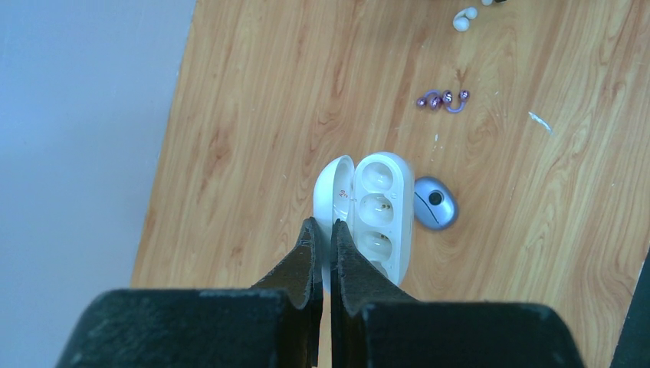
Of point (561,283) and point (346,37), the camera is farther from point (346,37).
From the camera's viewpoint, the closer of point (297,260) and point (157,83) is point (297,260).
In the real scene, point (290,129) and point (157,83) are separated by 11.4 inches, point to point.
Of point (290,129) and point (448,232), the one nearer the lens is point (448,232).
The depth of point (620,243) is 12.0 inches.
